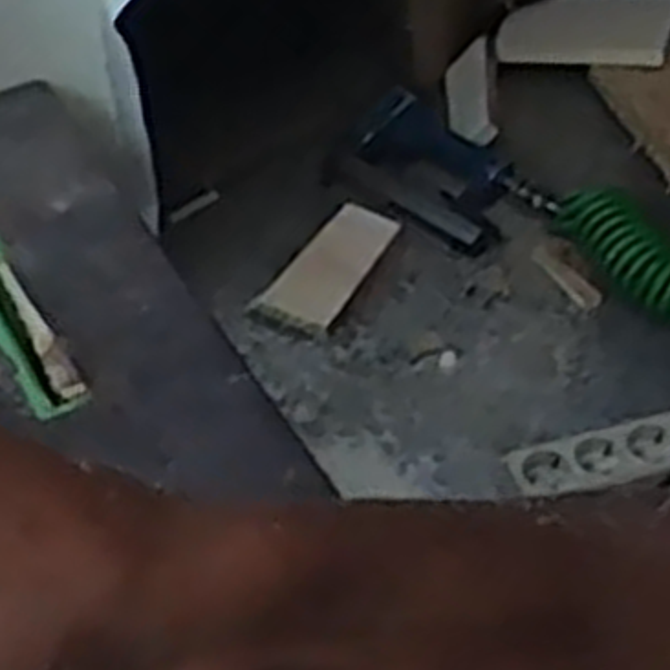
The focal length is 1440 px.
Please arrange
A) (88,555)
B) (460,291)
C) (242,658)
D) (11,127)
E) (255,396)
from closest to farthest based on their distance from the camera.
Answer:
(88,555), (242,658), (255,396), (11,127), (460,291)

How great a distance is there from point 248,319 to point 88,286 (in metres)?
0.302

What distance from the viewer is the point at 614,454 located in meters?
1.075

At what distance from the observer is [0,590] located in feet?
0.826

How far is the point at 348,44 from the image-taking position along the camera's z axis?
1.331m

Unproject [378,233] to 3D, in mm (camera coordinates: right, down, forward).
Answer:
(39, -91, 1291)

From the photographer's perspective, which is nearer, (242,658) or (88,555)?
(88,555)

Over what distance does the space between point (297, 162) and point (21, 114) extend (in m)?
0.298

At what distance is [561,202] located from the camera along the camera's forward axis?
1.268m

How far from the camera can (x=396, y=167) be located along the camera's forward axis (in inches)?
51.91

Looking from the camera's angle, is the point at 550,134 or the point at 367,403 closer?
the point at 367,403

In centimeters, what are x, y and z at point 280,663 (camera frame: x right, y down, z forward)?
(-1.1, 6.7, 29.8)

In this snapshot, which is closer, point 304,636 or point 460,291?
point 304,636

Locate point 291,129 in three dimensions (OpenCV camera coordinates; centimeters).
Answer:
(-3.9, -19.0, 133.6)

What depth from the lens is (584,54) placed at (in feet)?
4.554

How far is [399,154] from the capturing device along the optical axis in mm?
1328

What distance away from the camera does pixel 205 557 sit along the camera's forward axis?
0.279 m

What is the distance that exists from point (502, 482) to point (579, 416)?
8.9 centimetres

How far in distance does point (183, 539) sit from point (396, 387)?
91.7 cm

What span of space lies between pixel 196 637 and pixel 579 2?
119.0 centimetres

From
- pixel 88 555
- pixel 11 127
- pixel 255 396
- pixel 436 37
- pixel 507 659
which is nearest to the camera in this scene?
pixel 88 555

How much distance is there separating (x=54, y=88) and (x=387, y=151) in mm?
335

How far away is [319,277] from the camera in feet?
4.138
